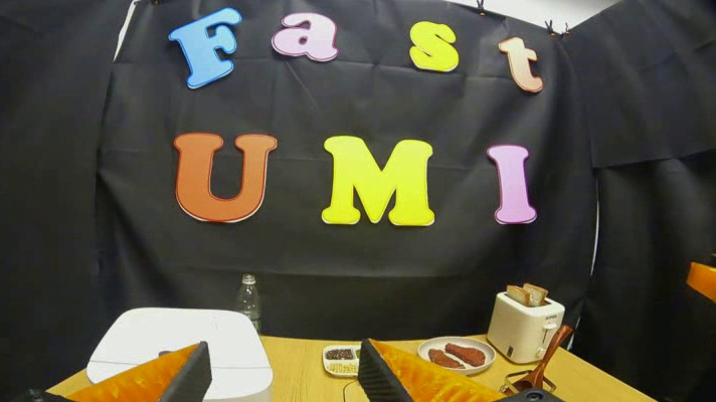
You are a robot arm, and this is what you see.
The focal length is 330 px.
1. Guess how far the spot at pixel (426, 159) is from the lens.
about 102.6 cm
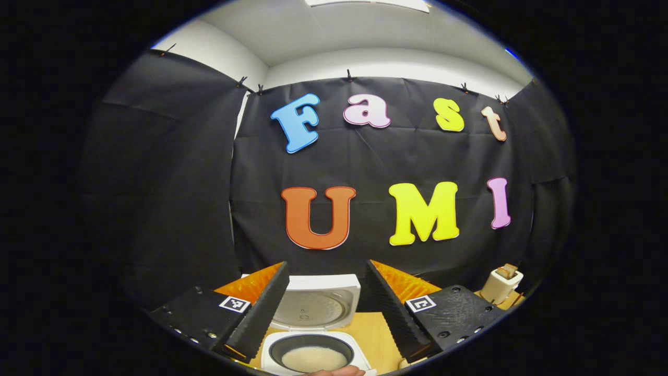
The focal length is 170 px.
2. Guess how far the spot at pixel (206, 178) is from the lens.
about 58.7 cm
